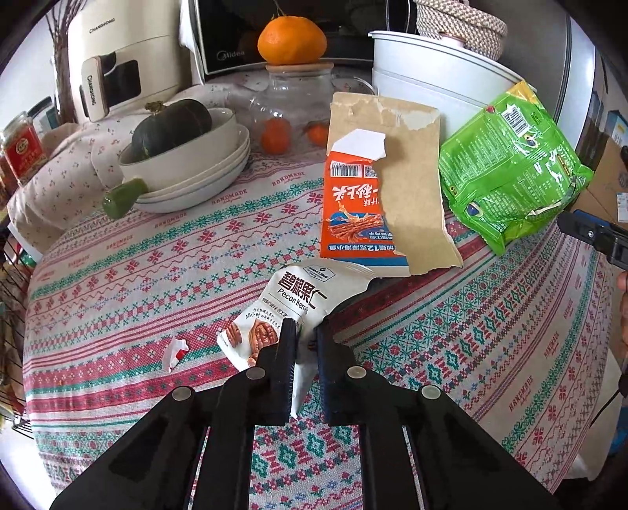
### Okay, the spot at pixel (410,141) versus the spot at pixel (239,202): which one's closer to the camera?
spot at pixel (410,141)

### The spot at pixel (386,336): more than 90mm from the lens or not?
Yes.

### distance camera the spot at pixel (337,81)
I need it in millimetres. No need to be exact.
232

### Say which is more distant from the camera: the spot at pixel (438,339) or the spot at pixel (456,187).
spot at pixel (456,187)

